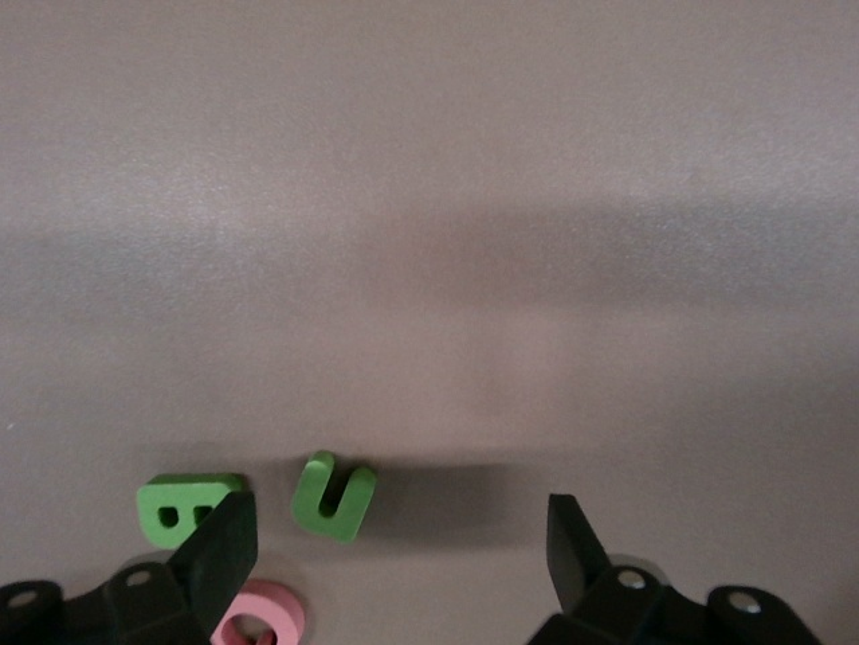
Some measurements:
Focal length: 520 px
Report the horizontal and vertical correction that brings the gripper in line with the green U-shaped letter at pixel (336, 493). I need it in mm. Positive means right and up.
[-22, +7]
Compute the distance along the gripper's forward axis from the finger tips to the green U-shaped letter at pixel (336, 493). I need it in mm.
8
